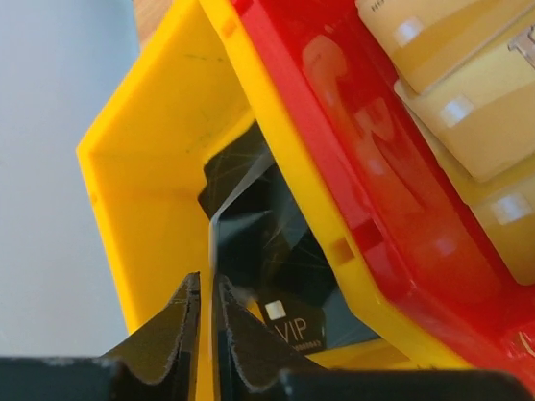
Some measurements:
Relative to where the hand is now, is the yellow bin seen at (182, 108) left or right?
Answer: left
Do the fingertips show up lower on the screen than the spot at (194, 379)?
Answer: no
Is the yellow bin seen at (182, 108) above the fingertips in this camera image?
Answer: yes
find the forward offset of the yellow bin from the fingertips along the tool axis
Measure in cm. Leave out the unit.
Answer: 10.2
